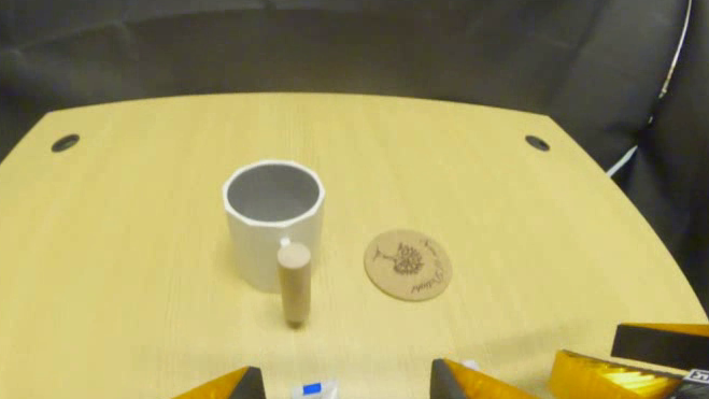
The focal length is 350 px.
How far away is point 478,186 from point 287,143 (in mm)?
279

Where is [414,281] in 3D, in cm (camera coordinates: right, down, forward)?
(5.9, 8.9, 32.0)

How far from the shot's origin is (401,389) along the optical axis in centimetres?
23.0

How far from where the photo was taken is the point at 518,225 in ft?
1.36

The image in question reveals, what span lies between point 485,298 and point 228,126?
445 mm

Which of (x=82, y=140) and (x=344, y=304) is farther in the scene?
(x=82, y=140)

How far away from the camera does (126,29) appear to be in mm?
492

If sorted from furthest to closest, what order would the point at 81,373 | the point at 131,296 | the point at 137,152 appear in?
the point at 137,152
the point at 131,296
the point at 81,373

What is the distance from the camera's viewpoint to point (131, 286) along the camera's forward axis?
261 millimetres

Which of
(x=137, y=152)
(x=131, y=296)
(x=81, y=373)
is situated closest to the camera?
(x=81, y=373)

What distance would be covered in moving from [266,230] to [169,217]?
0.17 metres

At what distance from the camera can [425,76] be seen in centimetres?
66.8

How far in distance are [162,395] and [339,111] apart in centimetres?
53.1

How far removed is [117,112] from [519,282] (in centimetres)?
70.0

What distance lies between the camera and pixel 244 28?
1.804 ft

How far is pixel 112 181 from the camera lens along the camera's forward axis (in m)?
0.36

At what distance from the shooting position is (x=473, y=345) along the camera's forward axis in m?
0.27

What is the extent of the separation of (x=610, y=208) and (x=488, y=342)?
41.9 centimetres

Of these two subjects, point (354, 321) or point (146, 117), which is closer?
point (354, 321)

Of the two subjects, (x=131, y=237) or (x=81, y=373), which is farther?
(x=131, y=237)

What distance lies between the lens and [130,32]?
500mm

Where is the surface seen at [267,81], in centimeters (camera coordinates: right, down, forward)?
(-17.0, -26.8, 63.1)

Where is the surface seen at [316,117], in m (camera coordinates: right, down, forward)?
(-0.061, -0.154, 0.551)
